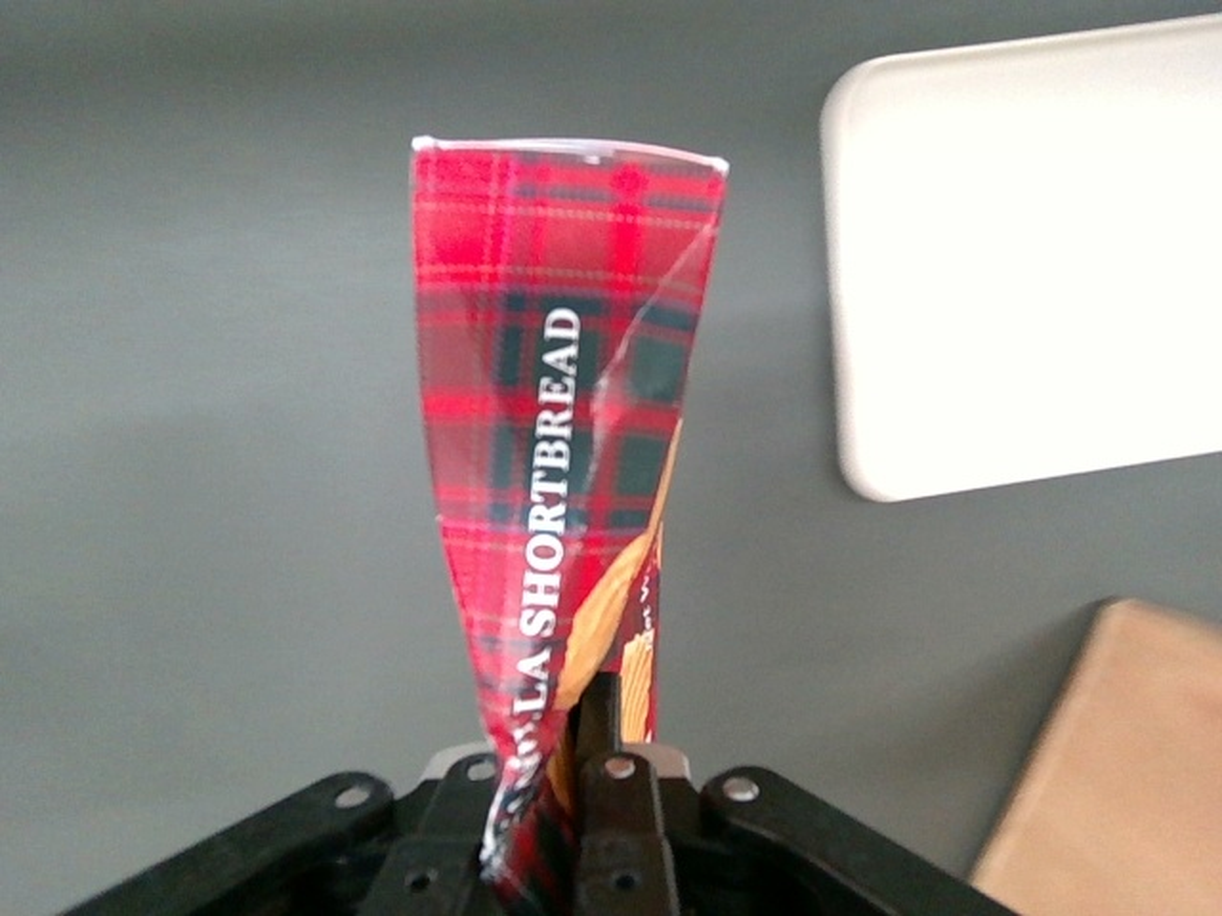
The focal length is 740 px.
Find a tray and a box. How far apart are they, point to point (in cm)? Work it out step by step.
Tray: at (1032, 266), depth ≈ 46.6 cm
Box: at (566, 418), depth ≈ 9.6 cm
Offset across the image ≈ 29.6 cm
Depth offset = 46.6 - 9.6 = 37.0 cm
Straight-line distance = √(offset across the image² + depth offset²) = √(29.6² + 37.0²) = 47.4 cm
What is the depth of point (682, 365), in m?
0.098
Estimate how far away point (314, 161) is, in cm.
41.8
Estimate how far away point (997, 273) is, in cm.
46.6
